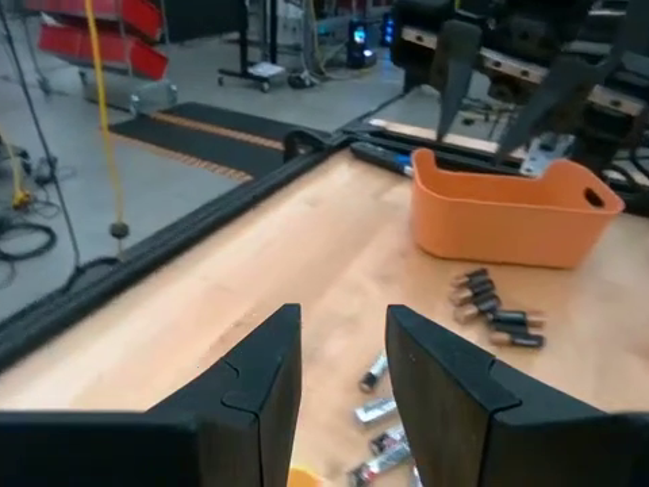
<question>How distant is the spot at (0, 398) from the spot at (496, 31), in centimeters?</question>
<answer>approx 43.1 centimeters</answer>
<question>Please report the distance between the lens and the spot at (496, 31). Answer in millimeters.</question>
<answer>That's 302 millimeters.</answer>
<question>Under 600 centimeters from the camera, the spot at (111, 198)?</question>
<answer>Yes.</answer>
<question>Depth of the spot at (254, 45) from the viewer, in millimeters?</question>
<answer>It's about 4897 millimeters away.</answer>
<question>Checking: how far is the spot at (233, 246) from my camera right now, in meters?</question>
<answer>Its depth is about 0.481 meters.</answer>
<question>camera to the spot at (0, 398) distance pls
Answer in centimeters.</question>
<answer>Roughly 30.0 centimeters.</answer>
